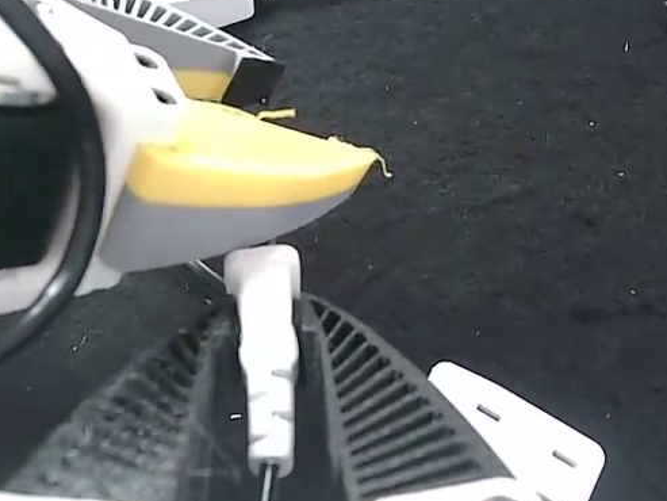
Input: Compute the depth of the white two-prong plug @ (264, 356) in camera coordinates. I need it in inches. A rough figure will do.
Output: Roughly 5 inches.
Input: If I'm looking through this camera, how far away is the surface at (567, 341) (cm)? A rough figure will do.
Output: About 20 centimeters.
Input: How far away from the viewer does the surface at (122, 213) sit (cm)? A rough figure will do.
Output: 10 centimeters, roughly.
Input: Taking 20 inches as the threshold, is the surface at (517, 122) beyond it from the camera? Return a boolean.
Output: false
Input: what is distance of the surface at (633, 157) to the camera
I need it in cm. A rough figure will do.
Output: Around 23 centimeters.
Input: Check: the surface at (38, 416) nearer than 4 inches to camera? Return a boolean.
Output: false
